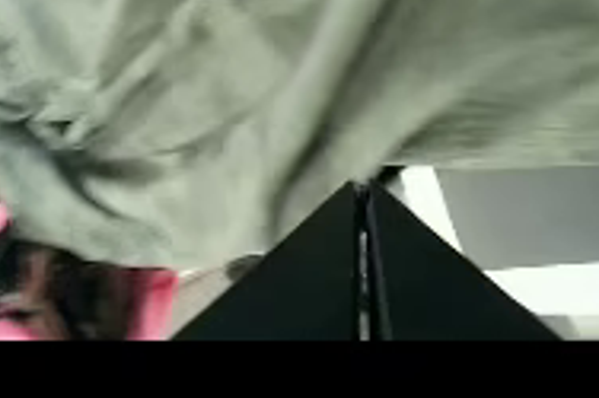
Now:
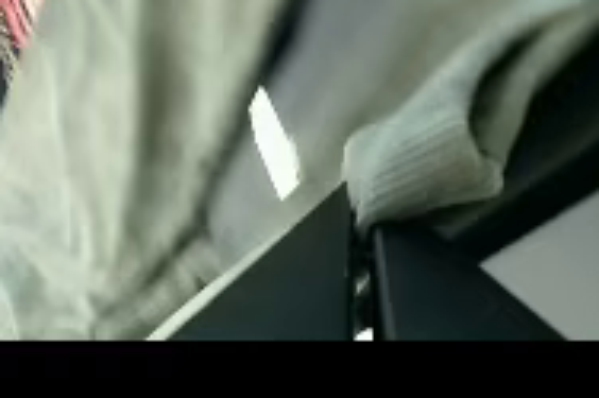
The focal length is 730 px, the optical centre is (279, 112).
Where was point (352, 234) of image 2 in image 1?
on the gripper
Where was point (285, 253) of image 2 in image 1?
on the gripper
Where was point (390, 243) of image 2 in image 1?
on the gripper
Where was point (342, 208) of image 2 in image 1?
on the gripper
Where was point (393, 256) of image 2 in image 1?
on the gripper
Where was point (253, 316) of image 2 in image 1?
on the gripper
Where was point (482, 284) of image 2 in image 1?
on the gripper
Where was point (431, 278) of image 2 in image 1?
on the gripper
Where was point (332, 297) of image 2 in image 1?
on the gripper
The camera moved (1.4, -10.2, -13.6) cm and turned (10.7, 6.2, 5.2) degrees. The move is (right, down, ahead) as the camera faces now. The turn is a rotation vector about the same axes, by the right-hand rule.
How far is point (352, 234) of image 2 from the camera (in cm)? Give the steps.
In image 1: it moves with the camera, so can't triangulate
Depth ≈ 13.7 cm
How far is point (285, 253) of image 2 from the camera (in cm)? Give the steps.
In image 1: it moves with the camera, so can't triangulate
Depth ≈ 12.6 cm
